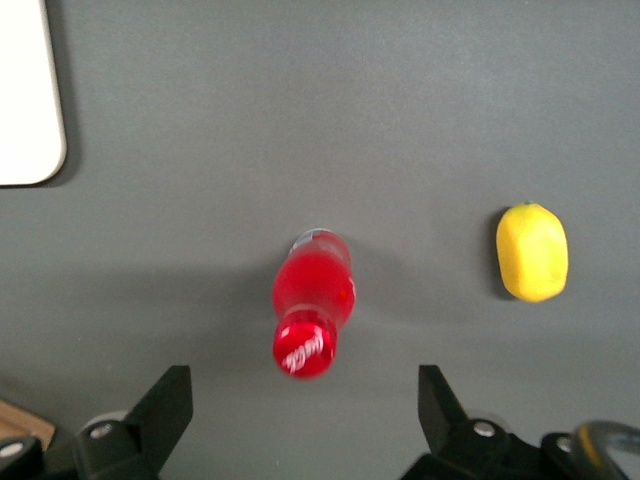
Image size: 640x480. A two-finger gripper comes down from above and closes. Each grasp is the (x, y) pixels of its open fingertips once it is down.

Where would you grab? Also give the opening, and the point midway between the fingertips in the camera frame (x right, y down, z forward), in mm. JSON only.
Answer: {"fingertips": [[508, 300], [549, 203]], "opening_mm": 89, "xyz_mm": [174, 11, 326]}

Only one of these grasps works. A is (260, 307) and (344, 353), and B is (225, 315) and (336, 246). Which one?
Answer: A

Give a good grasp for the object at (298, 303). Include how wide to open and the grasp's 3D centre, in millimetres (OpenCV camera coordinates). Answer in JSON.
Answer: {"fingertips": [[256, 279], [372, 339]], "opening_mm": 65, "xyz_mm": [-5, 34, 190]}

